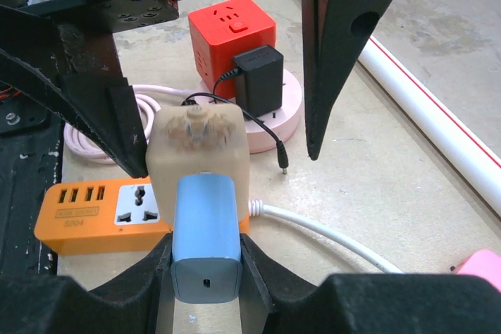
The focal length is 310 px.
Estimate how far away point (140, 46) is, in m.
0.399
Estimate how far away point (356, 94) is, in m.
0.312
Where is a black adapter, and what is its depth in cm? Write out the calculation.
Pixel: (259, 63)
Edges: (257, 48), (262, 115)
Size in the image = √((262 - 257)² + (115 - 48)²) = 67 px
Physical size ≈ 5.4 cm
Depth = focal length · physical size / size in the image = 310 · 5.4 / 67 = 25.0 cm
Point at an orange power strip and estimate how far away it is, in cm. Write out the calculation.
Pixel: (99, 218)
Edges: (100, 181), (105, 252)
Size in the image = √((105 - 100)² + (252 - 181)²) = 71 px
Physical size ≈ 5.5 cm
Depth = focal length · physical size / size in the image = 310 · 5.5 / 71 = 24.0 cm
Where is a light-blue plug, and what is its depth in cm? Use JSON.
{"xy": [207, 253], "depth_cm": 11.0}
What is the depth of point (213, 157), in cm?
16.2
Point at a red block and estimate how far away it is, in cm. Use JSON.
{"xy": [232, 26], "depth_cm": 24.5}
